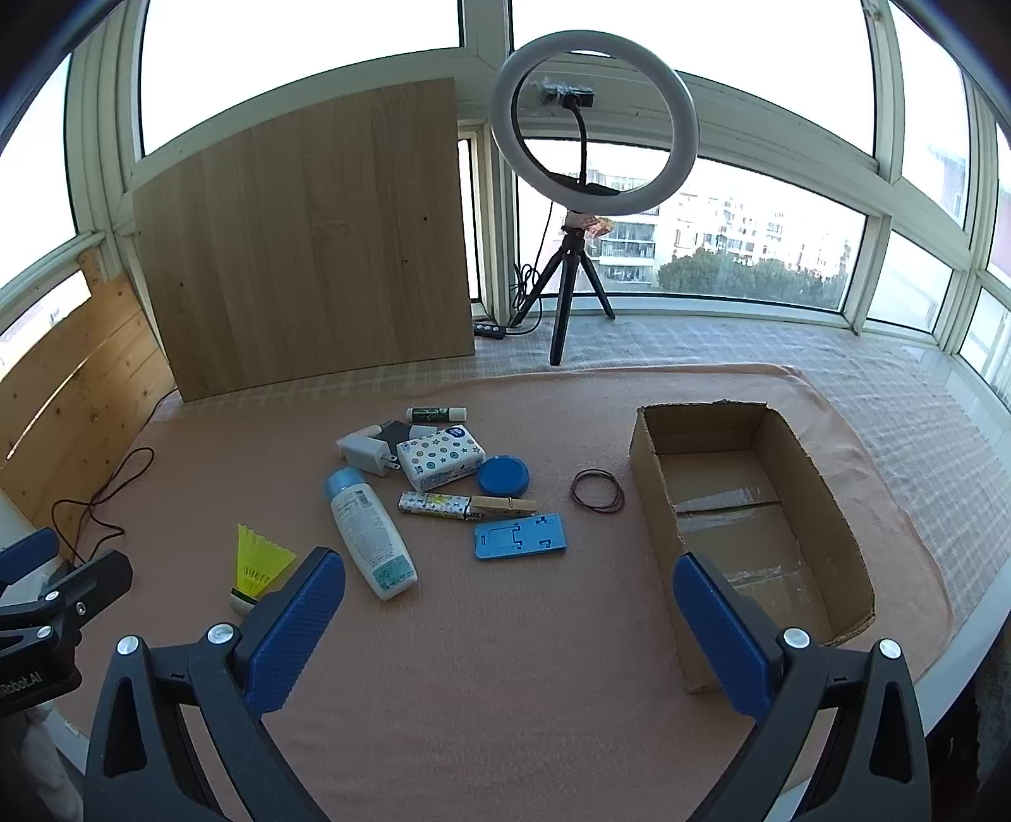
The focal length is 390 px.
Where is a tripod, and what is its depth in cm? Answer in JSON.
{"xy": [570, 255], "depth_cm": 49.8}
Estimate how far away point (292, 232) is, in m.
0.42
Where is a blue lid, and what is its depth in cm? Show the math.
Position in the image: (503, 475)
Edge pixels: (477, 476), (529, 476)
Apparent span = 529 - 477 = 52 px
Real span ~ 5.0 cm
Distance = focal length * real span / apparent span = 390 * 5.0 / 52 = 37.5 cm
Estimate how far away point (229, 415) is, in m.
0.49
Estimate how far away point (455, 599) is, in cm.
29.4
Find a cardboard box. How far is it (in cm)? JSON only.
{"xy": [728, 484], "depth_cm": 35.7}
